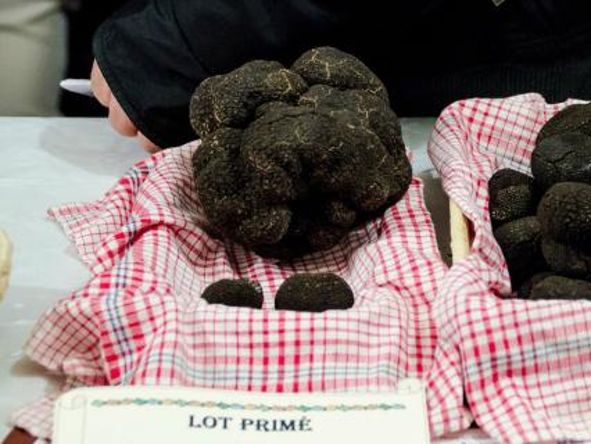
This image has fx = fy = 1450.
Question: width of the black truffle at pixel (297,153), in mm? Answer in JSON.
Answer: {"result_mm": 131}

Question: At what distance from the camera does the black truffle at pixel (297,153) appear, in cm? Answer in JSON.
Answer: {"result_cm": 87.1}

